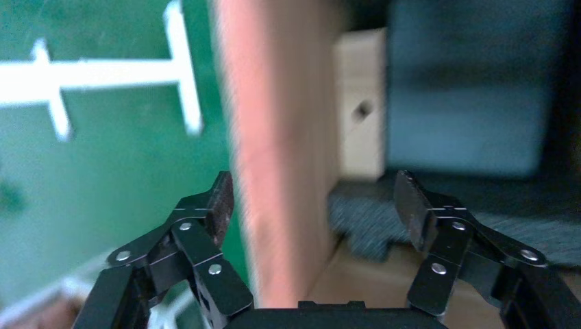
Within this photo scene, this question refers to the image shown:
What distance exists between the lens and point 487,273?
99 millimetres
